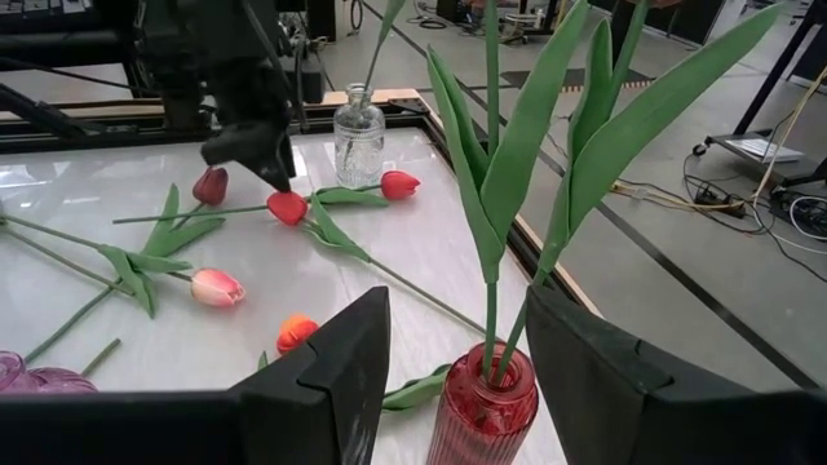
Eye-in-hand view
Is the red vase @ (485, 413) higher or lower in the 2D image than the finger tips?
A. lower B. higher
A
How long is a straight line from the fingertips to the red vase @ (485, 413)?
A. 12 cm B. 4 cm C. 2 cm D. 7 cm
A
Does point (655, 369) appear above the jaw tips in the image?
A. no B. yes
A
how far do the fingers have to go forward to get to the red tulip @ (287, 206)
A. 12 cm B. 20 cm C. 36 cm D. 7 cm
C
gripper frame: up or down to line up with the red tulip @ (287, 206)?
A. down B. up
A
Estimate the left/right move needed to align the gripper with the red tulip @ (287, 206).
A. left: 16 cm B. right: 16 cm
A
